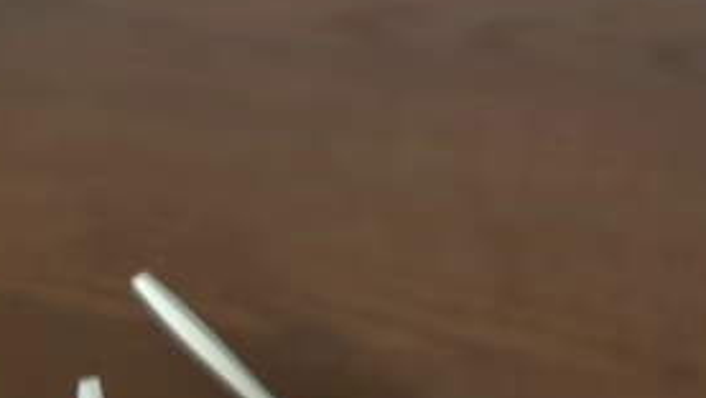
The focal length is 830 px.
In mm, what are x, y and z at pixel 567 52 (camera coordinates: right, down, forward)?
(131, -90, 527)

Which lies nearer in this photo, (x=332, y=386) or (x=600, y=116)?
(x=332, y=386)

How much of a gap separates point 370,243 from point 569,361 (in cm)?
10.4

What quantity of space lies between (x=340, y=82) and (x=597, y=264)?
0.592ft

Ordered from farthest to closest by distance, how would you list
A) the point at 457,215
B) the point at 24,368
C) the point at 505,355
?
the point at 457,215 > the point at 505,355 > the point at 24,368

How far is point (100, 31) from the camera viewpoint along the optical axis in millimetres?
508

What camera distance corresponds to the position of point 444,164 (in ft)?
1.44

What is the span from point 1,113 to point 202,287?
0.563 feet

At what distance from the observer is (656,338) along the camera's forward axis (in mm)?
368

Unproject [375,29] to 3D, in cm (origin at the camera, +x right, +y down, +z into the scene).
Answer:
(1.3, -10.6, 53.0)

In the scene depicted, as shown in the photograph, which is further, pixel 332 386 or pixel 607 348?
pixel 607 348

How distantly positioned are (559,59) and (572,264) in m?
0.17

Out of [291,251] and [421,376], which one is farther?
[291,251]

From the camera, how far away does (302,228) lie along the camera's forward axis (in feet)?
1.31

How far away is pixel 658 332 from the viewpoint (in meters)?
0.37

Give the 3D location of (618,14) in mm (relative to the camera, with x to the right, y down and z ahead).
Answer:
(173, -121, 563)

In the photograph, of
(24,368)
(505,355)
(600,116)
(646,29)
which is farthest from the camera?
(646,29)

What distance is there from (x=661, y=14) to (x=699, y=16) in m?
0.03

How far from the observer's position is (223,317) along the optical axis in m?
0.36

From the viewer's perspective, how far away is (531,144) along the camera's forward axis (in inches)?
18.01

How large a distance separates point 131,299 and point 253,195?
0.09 m

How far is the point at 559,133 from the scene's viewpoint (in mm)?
467

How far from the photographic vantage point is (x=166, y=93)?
46.9cm
